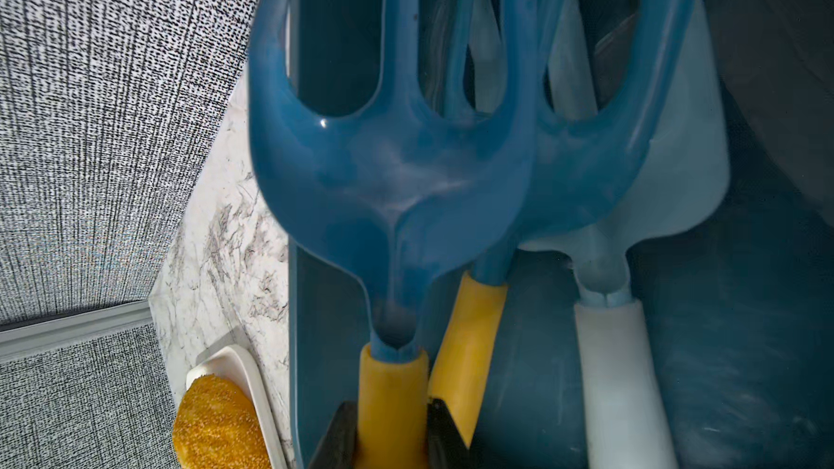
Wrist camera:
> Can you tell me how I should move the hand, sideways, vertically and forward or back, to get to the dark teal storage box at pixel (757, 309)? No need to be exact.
Should be 4 inches to the right, 1 inch up and 0 inches forward.
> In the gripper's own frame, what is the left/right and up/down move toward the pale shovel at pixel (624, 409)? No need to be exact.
Shift 3 inches to the right and 0 inches up.
